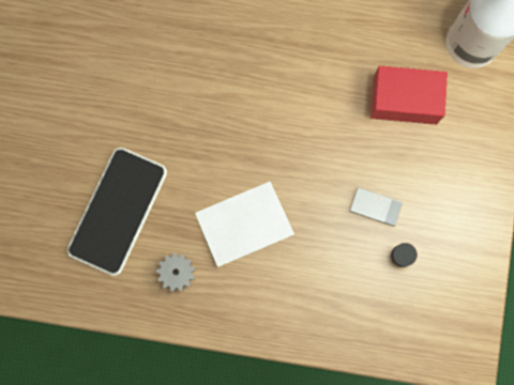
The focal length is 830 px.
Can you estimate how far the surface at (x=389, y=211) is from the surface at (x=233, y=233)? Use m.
0.192 m
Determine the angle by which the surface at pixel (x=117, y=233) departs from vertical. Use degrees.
90 degrees
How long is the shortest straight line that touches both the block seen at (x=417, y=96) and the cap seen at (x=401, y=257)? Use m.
0.154 m
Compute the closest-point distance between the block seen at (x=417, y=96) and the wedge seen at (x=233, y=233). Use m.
0.149 m
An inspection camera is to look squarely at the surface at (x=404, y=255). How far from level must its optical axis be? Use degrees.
90 degrees
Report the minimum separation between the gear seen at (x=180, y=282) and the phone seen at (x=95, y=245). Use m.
0.039 m
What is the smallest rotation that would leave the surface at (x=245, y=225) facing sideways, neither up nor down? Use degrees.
81 degrees
